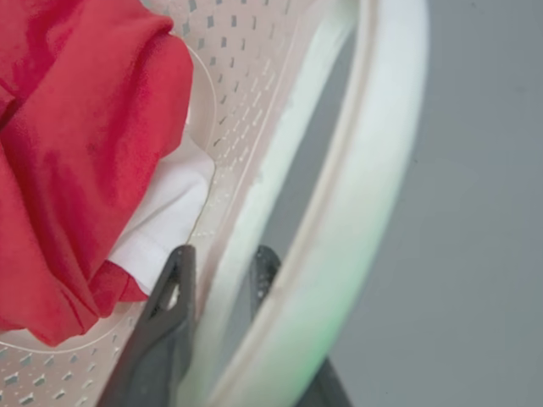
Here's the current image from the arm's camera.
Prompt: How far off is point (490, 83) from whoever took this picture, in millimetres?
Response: It's roughly 486 millimetres from the lens.

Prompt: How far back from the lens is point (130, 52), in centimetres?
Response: The camera is 20.6 centimetres from point (130, 52).

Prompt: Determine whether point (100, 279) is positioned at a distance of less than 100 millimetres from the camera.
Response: no

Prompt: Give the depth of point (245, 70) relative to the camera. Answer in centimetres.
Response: 21.5 centimetres, roughly.

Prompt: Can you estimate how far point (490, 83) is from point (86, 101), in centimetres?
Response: Straight line: 44.1 centimetres.

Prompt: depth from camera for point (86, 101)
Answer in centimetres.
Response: Maybe 19.3 centimetres.

